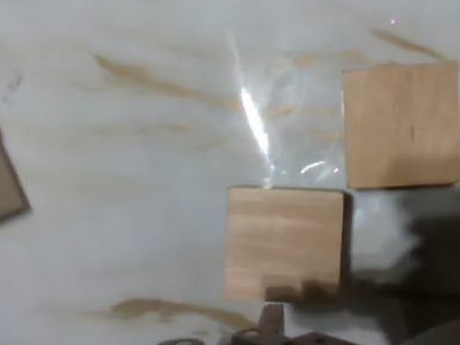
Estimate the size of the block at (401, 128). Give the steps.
Actual size ≈ 6.0 cm
Endpoints: (399, 66), (404, 186)
Size in the image = √((404 - 399)² + (186 - 66)²) = 120 px
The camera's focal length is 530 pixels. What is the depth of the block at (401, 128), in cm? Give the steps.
Depth = focal length · actual size / size in the image = 530 · 6.0 / 120 = 26.5 cm
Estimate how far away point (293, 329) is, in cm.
33.5
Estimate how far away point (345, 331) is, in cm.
33.3
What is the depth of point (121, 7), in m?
0.331
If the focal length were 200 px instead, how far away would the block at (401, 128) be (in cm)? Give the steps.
Depth = focal length · actual size / size in the image = 200 · 6.0 / 120 = 10.0 cm
